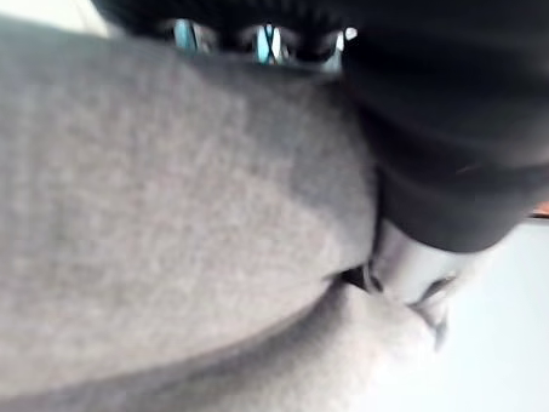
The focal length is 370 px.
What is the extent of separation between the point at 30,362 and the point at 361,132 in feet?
0.240

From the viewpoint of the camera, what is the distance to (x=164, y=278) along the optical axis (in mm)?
68

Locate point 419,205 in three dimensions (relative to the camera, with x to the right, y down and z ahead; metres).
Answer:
(0.028, 0.000, 0.069)

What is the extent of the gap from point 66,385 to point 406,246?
7.3cm

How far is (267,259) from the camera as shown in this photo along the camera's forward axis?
0.074 metres

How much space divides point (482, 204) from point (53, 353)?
8.0 cm

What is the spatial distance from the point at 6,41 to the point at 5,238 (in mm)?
29

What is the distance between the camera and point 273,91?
0.224 ft

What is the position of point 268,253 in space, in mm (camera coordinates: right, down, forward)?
(-1, 10, 74)

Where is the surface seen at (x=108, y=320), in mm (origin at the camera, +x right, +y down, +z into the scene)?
(-30, 21, 66)

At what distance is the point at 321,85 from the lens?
0.071 meters

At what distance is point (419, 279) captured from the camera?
8.1cm

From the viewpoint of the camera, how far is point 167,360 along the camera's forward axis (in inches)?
2.87

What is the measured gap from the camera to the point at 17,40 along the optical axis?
5.7 cm

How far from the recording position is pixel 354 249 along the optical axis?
79mm

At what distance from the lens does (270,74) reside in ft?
0.224

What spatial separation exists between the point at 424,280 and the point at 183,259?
53mm
